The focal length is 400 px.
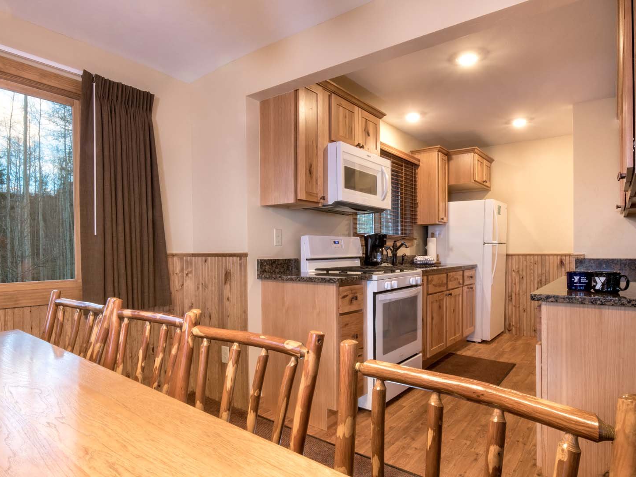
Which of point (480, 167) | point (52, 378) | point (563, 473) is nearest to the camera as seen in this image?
point (563, 473)

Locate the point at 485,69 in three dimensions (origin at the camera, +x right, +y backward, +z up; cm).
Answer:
(124, -300, 125)

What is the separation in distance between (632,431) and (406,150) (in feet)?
14.3

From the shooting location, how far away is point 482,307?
455 cm

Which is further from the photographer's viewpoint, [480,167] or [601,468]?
[480,167]

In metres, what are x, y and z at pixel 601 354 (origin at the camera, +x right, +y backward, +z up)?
(1.14, -1.65, -0.47)

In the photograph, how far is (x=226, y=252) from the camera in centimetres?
269

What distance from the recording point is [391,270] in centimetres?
300

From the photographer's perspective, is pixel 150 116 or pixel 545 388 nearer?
pixel 545 388

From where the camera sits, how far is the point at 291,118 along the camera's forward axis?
258 cm

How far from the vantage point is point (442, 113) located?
3947 millimetres

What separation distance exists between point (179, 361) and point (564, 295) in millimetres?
1551

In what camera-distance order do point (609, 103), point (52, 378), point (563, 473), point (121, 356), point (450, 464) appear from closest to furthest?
1. point (563, 473)
2. point (52, 378)
3. point (121, 356)
4. point (450, 464)
5. point (609, 103)

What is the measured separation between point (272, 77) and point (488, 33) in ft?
4.48

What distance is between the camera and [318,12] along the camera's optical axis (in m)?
2.17

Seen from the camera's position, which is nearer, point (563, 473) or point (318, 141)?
point (563, 473)

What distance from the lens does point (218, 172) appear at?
2804 mm

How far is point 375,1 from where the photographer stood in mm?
2063

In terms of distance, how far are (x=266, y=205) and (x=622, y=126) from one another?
1934mm

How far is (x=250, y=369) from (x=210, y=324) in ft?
1.39

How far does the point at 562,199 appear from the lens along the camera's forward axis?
483 centimetres

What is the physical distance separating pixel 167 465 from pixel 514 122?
4.60 m

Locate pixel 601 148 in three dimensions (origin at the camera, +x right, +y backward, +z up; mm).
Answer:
(2333, -3368, 741)
